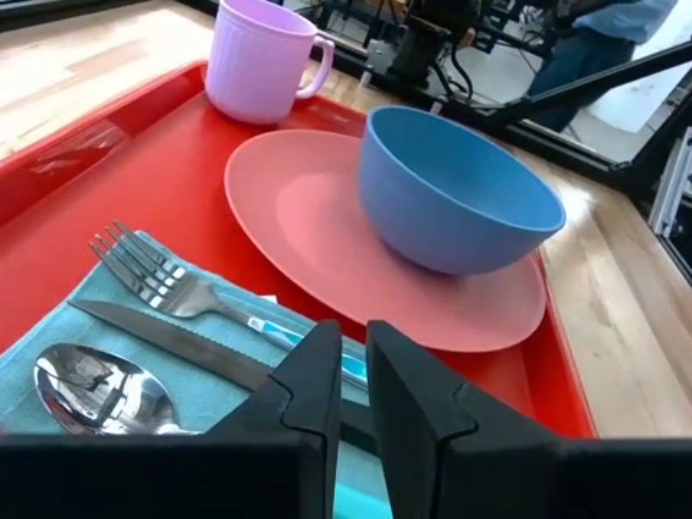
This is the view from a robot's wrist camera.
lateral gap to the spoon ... 4 inches to the left
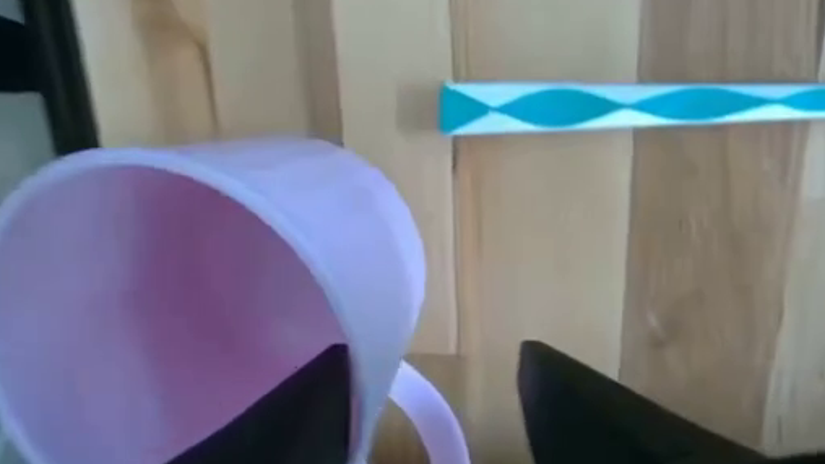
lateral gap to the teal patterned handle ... 3 inches to the right
